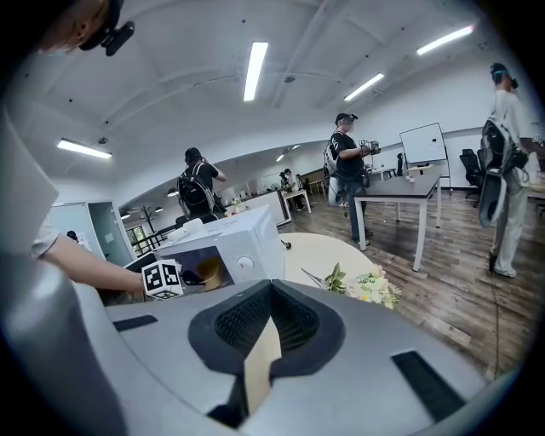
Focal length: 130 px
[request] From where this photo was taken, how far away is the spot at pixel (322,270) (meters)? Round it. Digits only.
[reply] 0.43
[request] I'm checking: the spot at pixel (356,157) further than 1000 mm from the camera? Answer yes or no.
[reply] yes
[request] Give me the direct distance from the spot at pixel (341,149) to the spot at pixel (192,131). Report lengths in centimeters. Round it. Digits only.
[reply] 352
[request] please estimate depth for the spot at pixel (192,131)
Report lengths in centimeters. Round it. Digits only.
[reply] 271
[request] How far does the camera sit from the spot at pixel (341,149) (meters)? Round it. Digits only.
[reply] 1.32
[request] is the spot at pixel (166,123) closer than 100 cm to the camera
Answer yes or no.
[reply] no
